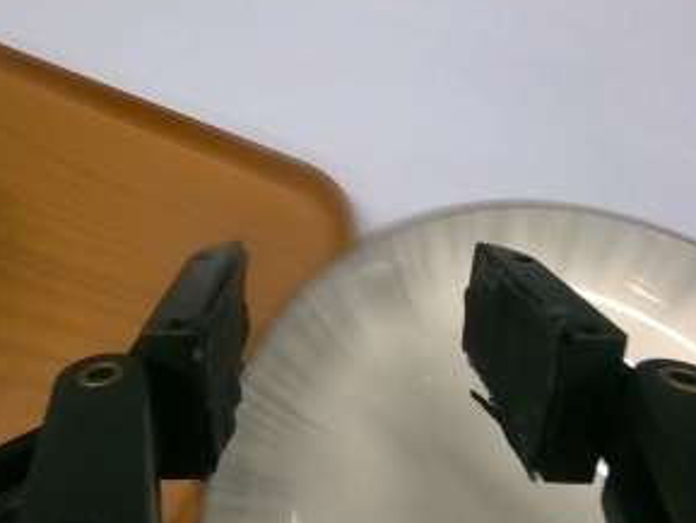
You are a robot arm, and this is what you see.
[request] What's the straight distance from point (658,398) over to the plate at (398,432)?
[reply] roughly 105 mm
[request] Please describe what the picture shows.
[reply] Two black gripper fingers are positioned above a pale, glossy round dish, which lies beside a brown wood-grained tray on a white surface.
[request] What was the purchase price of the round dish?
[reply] The photo cannot show its price.
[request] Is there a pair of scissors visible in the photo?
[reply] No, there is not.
